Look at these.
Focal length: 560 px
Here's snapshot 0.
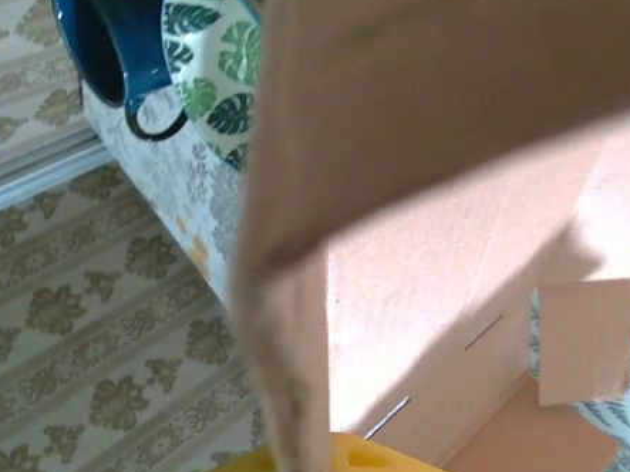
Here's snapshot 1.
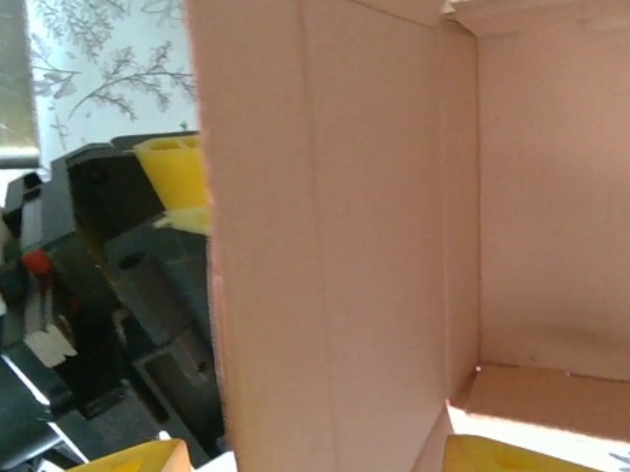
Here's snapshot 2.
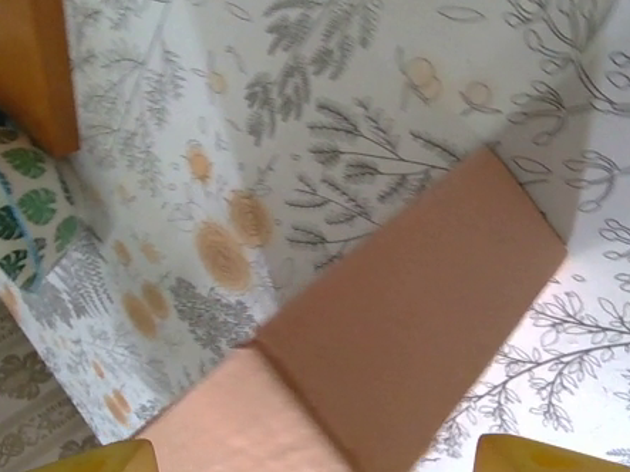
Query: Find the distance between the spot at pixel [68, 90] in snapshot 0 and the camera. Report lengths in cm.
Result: 68.5cm.
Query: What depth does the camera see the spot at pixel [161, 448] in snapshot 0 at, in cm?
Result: 65.0cm.
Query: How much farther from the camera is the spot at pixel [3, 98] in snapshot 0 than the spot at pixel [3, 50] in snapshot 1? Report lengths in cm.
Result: 51.8cm.
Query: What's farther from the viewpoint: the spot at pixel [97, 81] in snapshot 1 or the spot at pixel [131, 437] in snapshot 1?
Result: The spot at pixel [97, 81] in snapshot 1.
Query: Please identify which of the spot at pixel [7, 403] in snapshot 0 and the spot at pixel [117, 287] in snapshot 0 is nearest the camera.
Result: The spot at pixel [7, 403] in snapshot 0.
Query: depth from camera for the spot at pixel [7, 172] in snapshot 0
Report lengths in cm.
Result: 70.6cm.
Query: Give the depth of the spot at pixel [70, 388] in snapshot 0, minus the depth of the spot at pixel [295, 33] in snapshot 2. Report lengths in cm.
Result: 44.9cm.
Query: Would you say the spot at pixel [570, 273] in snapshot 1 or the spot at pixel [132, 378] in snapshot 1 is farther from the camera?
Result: The spot at pixel [570, 273] in snapshot 1.
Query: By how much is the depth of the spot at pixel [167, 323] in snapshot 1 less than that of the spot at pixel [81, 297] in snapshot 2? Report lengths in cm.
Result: 36.0cm.
